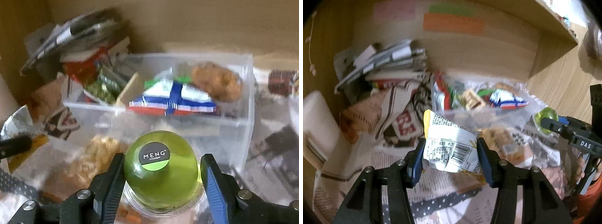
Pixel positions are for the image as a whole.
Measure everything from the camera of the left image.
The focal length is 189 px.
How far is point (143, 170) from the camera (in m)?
0.091
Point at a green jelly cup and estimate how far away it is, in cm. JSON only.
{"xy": [162, 170], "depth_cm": 8.9}
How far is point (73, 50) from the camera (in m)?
0.383
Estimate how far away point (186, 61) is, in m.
0.315
